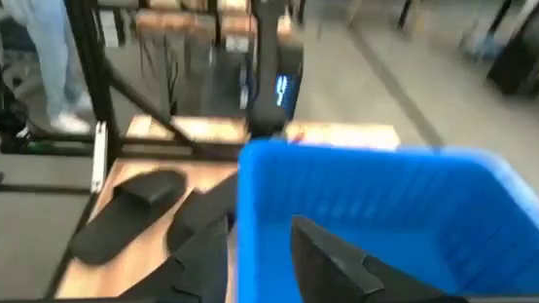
> The length of the black slide at pixel (147,194) is what (cm)? A rough figure will do.
27 cm end to end.
> Camera distance of the black slide at pixel (147,194) (cm)? A rough figure will do.
Close to 63 cm.
